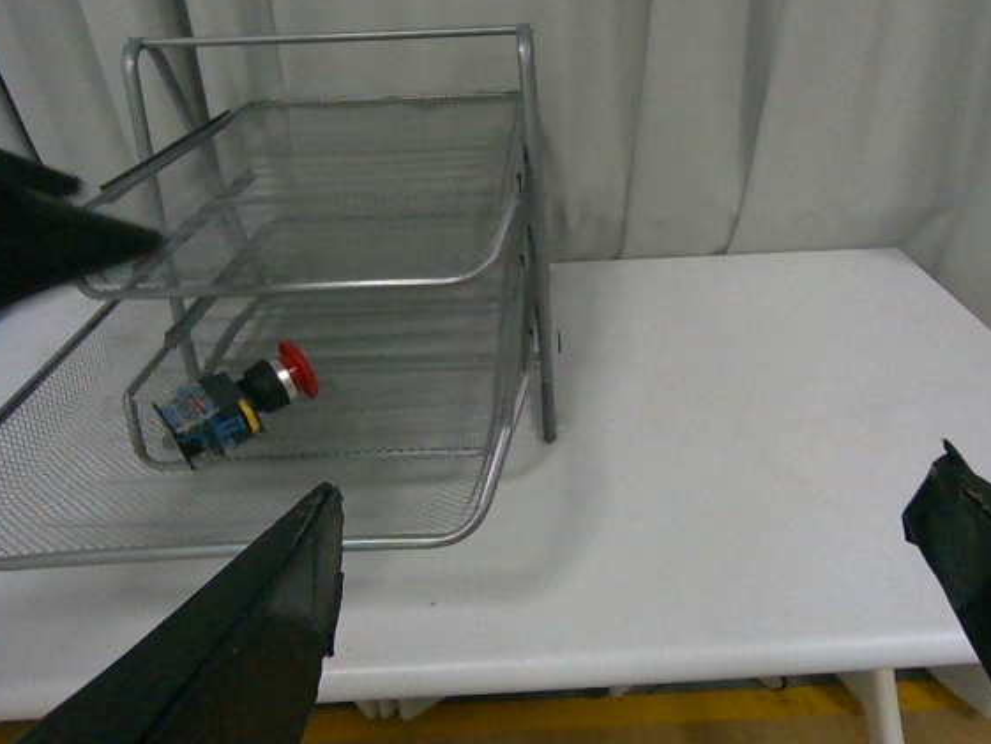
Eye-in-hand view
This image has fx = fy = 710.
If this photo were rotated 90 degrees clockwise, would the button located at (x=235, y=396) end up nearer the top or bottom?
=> top
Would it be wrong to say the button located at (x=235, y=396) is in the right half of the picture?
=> yes
